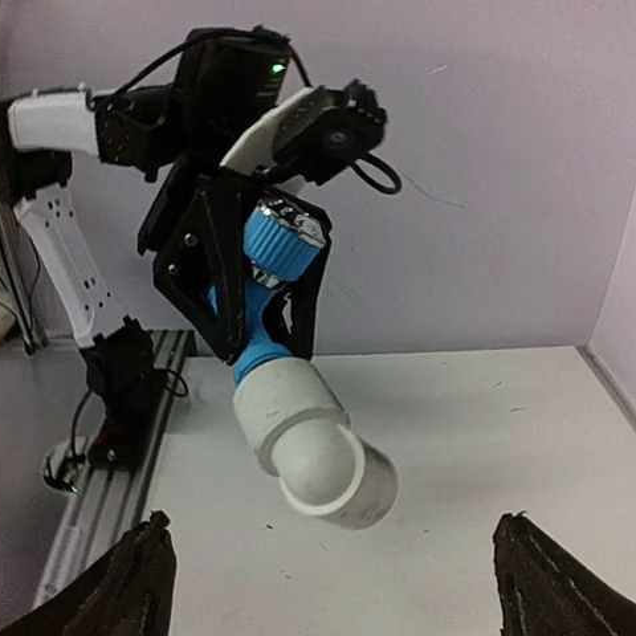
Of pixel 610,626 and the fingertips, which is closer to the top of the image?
The fingertips are nearer the top of the image than pixel 610,626.
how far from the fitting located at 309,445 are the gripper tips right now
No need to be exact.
5 centimeters from the fingertips.
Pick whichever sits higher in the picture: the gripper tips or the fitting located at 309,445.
The fitting located at 309,445 is higher in the picture.
